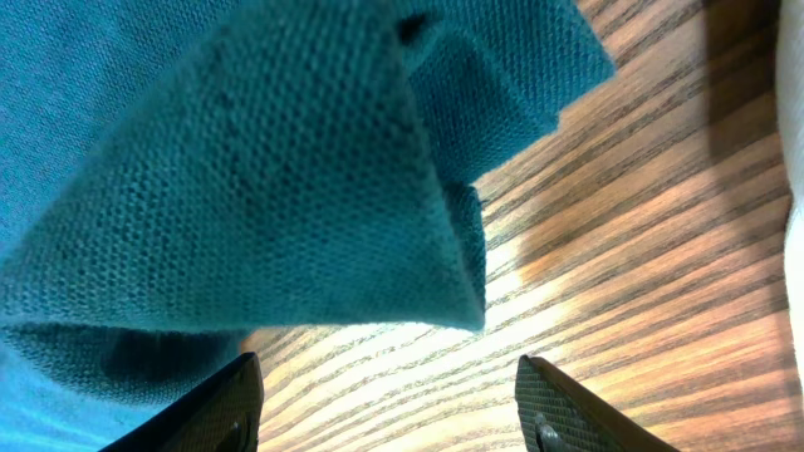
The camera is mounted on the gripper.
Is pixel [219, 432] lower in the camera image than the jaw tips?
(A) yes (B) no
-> (A)
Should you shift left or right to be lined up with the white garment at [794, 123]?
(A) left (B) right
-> (B)
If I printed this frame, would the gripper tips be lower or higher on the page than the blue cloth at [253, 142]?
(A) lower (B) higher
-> (A)
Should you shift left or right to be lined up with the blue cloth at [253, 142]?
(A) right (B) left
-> (B)
